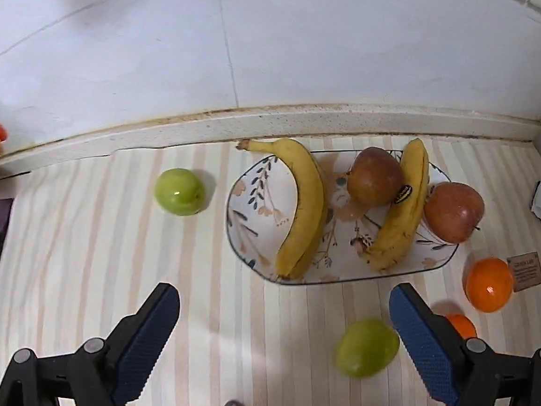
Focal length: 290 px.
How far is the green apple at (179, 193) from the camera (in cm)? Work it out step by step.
Physical size ≈ 5.2 cm
Edge pixels: (175, 214), (184, 169)
Size in the image = √((184 − 175)² + (214 − 169)²) = 46 px
Distance from the camera = focal length × physical size ÷ size in the image = 290 × 5.2 ÷ 46 = 32.8 cm
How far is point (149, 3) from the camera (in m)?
0.20
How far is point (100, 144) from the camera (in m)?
0.36
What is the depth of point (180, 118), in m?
0.35
